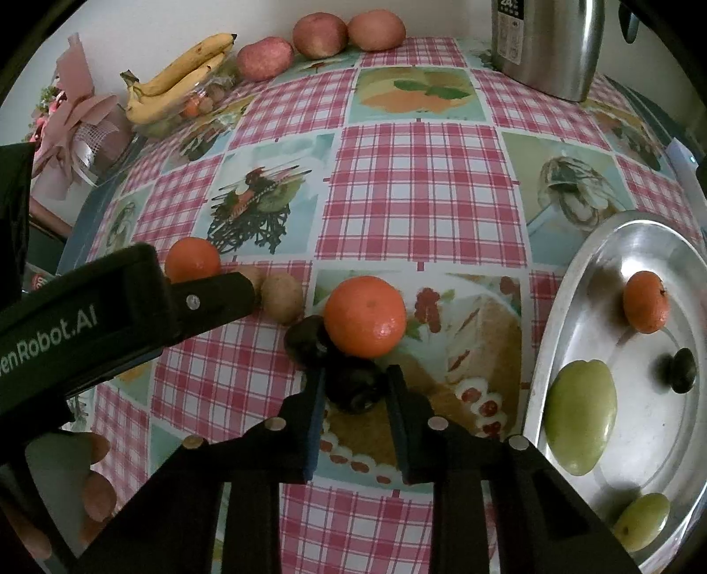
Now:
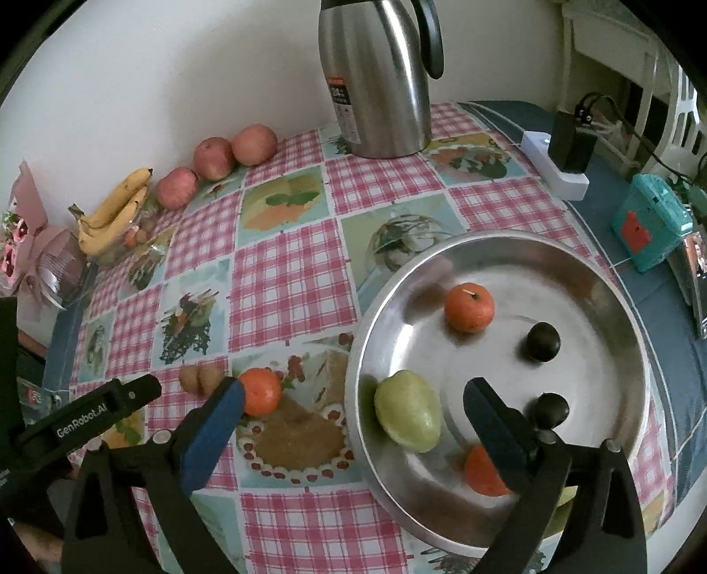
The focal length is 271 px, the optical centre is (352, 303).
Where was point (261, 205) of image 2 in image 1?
[386, 85]
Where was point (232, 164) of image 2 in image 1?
[343, 44]
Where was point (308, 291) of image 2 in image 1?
[459, 202]
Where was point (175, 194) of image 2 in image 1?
[262, 63]
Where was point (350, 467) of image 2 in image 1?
hidden
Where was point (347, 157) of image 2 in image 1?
[497, 74]
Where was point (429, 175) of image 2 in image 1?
[594, 130]
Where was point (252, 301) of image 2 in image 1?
[367, 192]
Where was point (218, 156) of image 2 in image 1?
[327, 31]
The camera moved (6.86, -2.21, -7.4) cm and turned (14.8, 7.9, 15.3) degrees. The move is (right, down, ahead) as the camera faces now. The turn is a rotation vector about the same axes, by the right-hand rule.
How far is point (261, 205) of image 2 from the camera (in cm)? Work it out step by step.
In image 1: (386, 85)
Lens distortion: too large to triangulate
Depth ≈ 31.1 cm
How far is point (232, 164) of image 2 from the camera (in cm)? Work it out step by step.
In image 1: (343, 44)
Lens distortion: too large to triangulate
Depth ≈ 37.6 cm
